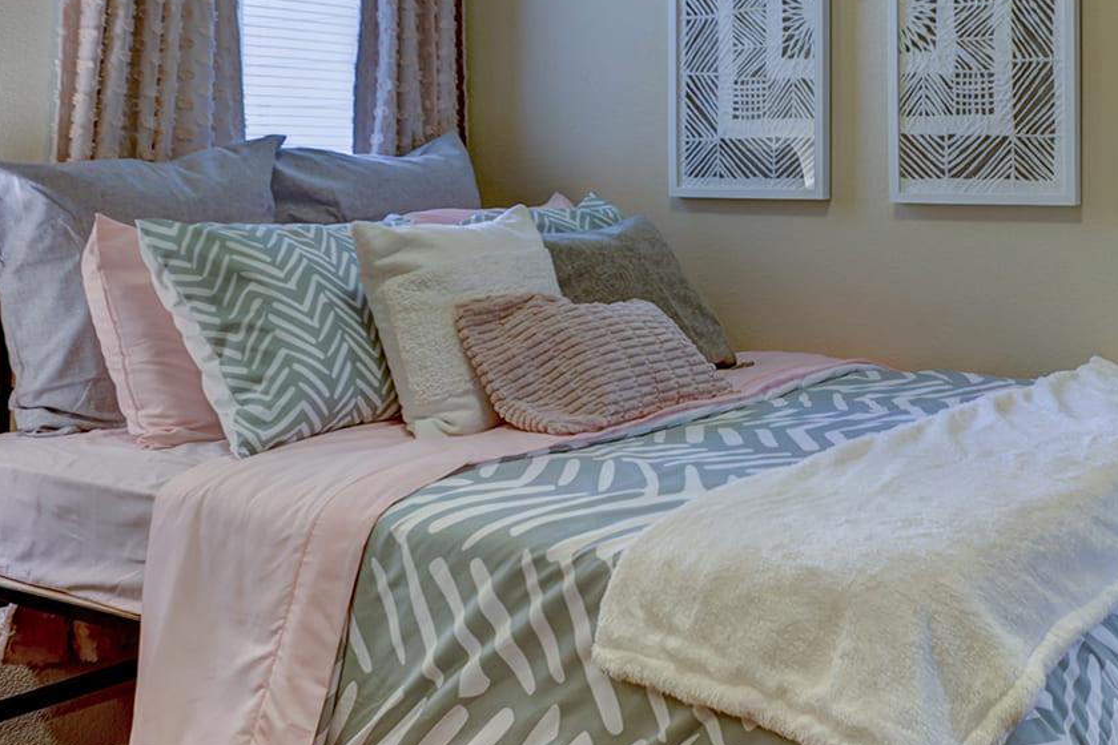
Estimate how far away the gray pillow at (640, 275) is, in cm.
314.1
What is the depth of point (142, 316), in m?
2.602
